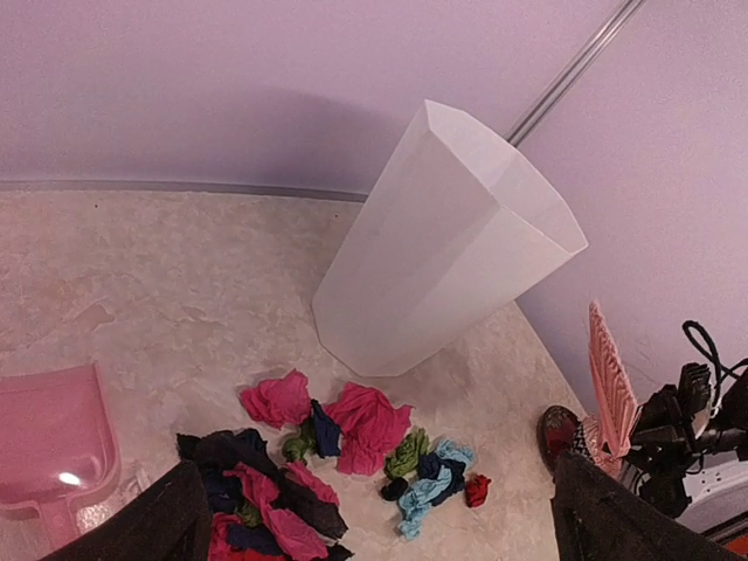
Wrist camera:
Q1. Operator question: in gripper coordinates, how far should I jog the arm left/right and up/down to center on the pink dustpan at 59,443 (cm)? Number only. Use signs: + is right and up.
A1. (-27.1, -15.3)

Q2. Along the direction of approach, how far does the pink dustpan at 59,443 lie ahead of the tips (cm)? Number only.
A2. 11.3

